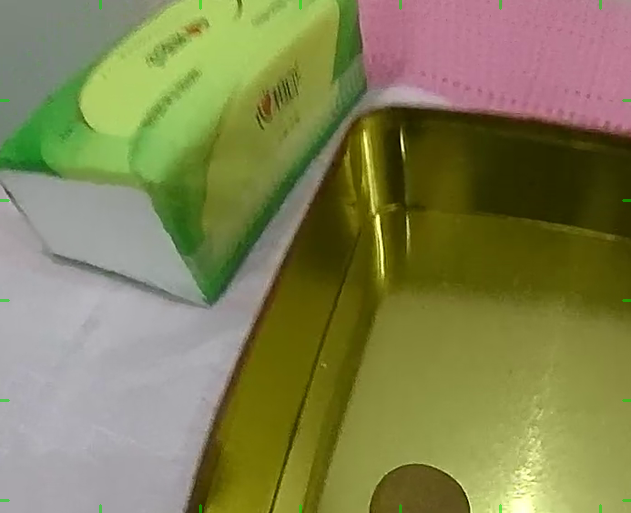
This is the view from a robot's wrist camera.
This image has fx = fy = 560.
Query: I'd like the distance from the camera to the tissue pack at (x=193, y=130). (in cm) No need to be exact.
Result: 17
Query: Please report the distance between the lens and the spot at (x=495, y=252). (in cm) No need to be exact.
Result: 19
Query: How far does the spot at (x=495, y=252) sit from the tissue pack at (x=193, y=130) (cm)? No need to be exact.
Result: 11
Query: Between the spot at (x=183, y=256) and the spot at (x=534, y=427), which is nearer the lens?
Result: spot at (x=534, y=427)
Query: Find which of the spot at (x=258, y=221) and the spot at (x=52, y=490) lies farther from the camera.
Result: spot at (x=258, y=221)
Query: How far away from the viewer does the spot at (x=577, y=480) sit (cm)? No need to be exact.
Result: 14
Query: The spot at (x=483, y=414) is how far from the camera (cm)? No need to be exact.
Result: 16
